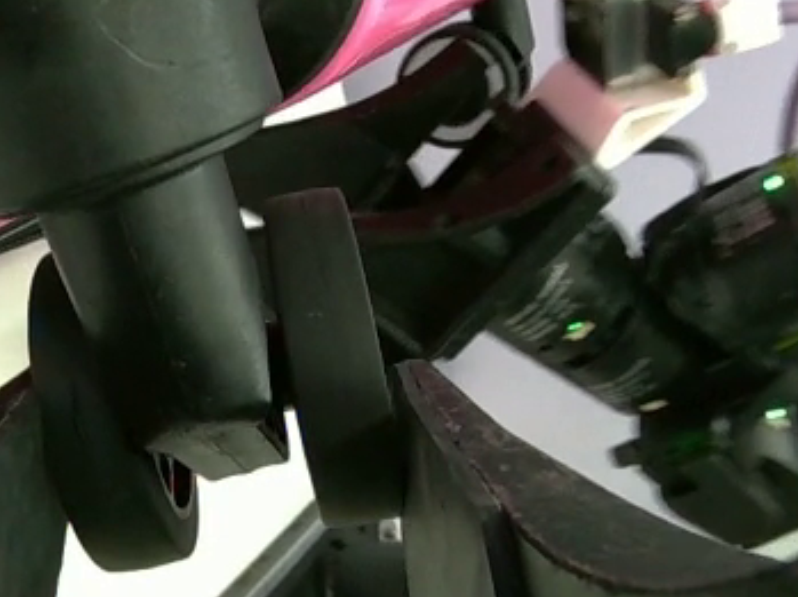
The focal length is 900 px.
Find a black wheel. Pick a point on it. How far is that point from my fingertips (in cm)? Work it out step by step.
Where the fingertips would meet: pixel (236, 378), depth ≈ 14.9 cm
Black wheel: pixel (318, 280), depth ≈ 13.6 cm
Ahead = object depth - fingertip depth = 13.6 - 14.9 = -1.3 cm
Right of the fingertips ≈ 1.3 cm
Down from the fingertips ≈ -1.6 cm
Straight-line distance = √(ahead² + right² + down²) = √((-1.3)² + 1.3² + (-1.6)²) = 2.4 cm
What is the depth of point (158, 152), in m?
0.103
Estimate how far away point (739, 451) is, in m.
0.326
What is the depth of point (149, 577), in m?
0.432
